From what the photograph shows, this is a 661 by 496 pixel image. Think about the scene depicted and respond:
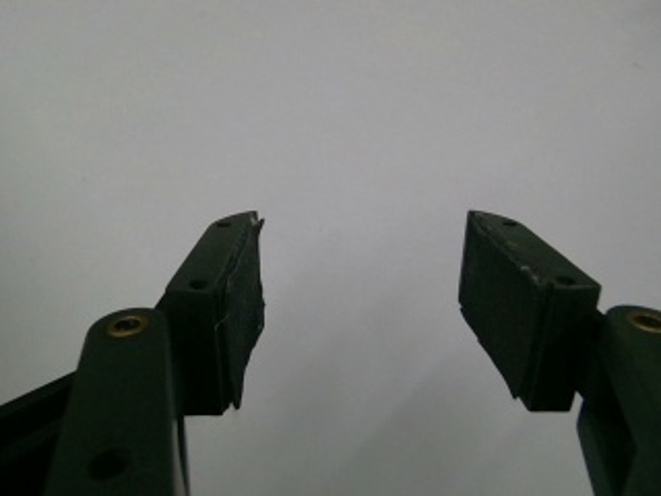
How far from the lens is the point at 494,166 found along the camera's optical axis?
0.701 ft

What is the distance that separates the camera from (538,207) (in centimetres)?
20.0

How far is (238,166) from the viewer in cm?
21.7

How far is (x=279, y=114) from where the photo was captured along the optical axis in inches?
9.30

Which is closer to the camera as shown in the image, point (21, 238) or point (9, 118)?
point (21, 238)

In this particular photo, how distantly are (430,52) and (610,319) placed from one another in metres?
0.230

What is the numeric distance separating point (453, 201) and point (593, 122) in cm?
9.5

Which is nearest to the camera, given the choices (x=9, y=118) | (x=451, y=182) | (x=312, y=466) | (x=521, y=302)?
(x=521, y=302)

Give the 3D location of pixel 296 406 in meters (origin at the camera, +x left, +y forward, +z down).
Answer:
(0.012, 0.156, 0.055)

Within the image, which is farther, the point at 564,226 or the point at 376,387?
the point at 564,226

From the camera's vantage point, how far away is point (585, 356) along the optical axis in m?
0.077

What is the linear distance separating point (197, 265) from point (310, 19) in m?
0.250

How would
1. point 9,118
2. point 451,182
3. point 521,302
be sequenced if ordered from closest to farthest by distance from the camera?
point 521,302 < point 451,182 < point 9,118

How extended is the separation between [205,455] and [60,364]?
6.7cm

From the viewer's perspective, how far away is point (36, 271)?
188 millimetres

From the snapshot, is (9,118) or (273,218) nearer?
(273,218)

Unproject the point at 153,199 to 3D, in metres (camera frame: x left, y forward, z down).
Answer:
(0.082, 0.208, -0.023)

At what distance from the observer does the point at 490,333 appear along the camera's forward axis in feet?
0.310

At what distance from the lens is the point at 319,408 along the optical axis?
0.156 meters

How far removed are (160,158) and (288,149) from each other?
6.4 centimetres

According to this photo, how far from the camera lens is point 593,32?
0.271m

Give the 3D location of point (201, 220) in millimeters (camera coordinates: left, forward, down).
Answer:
(58, 201, -12)

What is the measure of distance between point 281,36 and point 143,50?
8.5 centimetres
